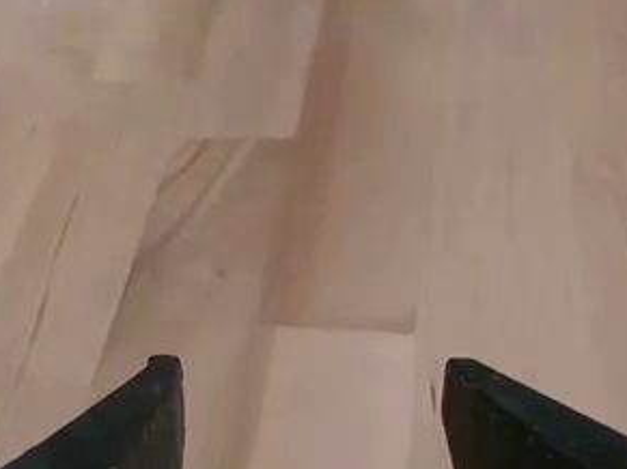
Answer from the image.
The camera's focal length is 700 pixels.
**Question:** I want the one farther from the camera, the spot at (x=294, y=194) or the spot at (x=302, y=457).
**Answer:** spot at (x=294, y=194)

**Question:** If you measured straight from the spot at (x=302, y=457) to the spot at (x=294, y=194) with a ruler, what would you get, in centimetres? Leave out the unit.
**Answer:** 9.2

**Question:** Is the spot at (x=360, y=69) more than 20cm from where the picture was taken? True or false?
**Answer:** True.

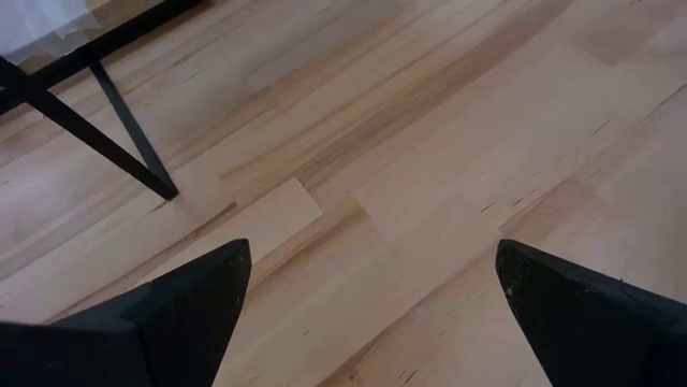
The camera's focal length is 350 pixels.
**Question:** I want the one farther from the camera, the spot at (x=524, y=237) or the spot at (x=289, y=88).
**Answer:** spot at (x=289, y=88)

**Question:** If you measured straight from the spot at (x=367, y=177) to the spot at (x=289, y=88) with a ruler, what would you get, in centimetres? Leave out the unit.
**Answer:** 11.8

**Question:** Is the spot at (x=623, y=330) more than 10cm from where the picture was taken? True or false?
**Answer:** False.

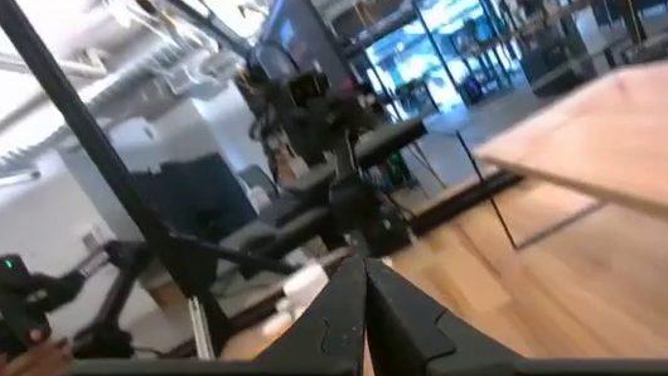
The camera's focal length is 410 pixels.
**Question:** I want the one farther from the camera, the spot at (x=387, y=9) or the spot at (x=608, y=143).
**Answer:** spot at (x=387, y=9)

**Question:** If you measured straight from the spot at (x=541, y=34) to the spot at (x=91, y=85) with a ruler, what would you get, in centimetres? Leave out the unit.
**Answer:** 424.8

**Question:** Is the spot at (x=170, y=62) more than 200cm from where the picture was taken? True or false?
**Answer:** True.

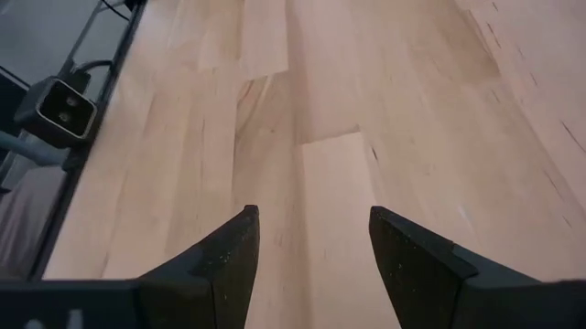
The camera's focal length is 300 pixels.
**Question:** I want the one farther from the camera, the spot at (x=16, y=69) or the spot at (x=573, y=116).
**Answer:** spot at (x=16, y=69)

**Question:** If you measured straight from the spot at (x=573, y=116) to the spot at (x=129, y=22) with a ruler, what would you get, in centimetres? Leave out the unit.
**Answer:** 46.0

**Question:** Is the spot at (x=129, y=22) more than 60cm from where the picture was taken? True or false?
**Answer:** False.

